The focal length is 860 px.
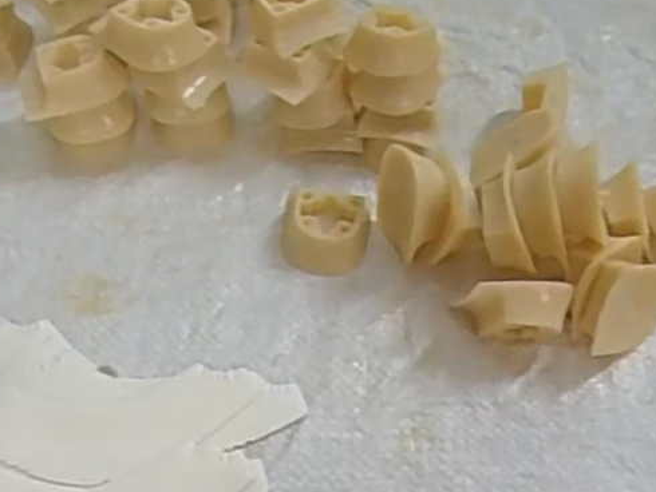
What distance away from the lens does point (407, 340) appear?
0.361 metres

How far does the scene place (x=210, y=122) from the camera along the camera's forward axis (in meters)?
0.419

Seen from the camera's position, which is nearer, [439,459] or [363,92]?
[439,459]

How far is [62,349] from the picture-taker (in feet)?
1.140

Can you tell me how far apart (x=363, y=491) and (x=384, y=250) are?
0.108 m

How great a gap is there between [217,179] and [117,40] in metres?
0.077

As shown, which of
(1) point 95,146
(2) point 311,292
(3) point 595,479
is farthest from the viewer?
(1) point 95,146

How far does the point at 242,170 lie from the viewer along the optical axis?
410mm

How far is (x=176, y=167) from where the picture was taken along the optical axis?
40.8 centimetres

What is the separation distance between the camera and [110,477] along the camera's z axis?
0.317 m

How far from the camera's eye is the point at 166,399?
0.339m

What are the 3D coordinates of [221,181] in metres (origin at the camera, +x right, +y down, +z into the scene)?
(-0.050, -0.031, 0.405)

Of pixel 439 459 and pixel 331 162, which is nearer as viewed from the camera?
pixel 439 459

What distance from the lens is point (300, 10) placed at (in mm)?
384

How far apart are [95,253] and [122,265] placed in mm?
14

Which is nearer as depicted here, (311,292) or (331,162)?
(311,292)

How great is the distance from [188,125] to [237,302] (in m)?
0.100

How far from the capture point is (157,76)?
1.260 feet

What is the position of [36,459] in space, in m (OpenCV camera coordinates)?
(-0.107, 0.079, 0.319)

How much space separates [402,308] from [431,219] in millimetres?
40

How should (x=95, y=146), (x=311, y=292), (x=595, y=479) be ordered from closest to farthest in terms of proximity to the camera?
(x=595, y=479)
(x=311, y=292)
(x=95, y=146)

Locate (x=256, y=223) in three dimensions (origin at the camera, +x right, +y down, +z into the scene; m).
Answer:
(-0.033, -0.010, 0.394)

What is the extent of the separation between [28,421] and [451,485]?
16.3cm
